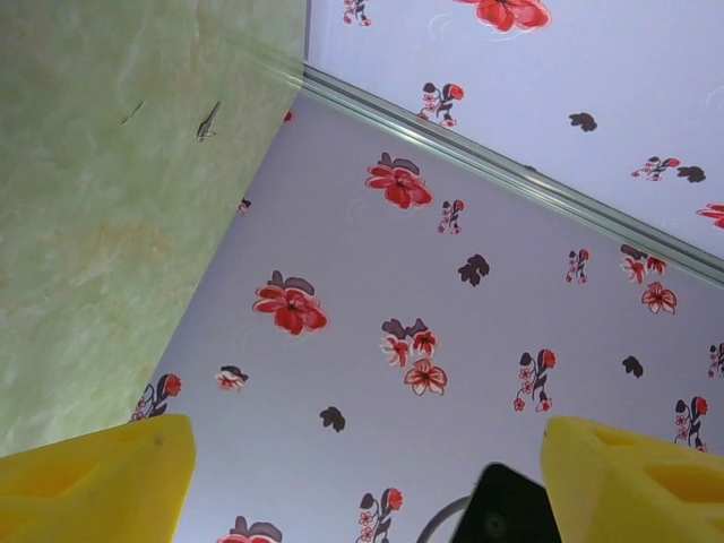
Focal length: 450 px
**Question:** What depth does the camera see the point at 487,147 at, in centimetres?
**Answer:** The camera is 76.0 centimetres from the point at 487,147.

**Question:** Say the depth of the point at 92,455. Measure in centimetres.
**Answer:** Around 7.2 centimetres.

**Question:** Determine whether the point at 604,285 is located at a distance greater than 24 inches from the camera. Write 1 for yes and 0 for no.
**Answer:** 1

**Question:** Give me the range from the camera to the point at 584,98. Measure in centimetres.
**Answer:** Looks like 58.6 centimetres.

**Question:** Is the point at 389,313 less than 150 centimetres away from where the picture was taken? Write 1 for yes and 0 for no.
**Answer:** 1

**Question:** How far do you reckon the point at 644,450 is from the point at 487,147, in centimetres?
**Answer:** I get 74.6 centimetres.

